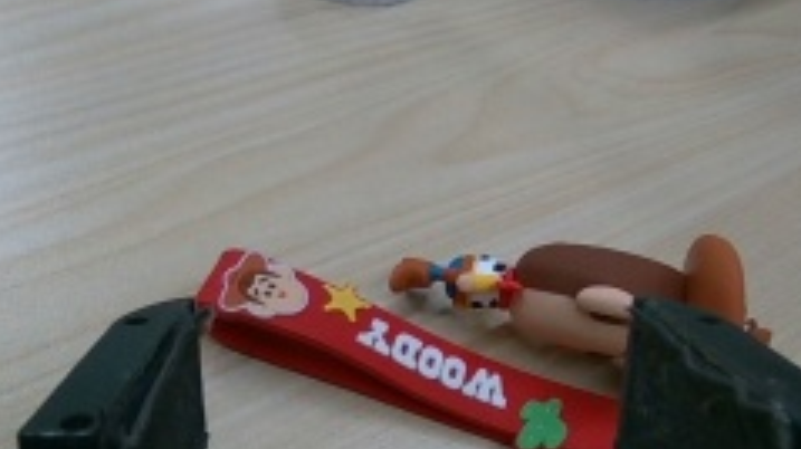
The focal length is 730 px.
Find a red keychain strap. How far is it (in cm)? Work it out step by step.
Position in the image: (299, 319)
Opposite edges: (405, 411), (433, 335)
Apparent size = √((433 − 405)² + (411 − 335)²) = 81 px
Actual size ≈ 1.7 cm
Depth = focal length × actual size ÷ apparent size = 730 × 1.7 ÷ 81 = 15.3 cm
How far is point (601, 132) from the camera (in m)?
0.227
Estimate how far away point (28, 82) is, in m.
0.206
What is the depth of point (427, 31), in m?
0.255
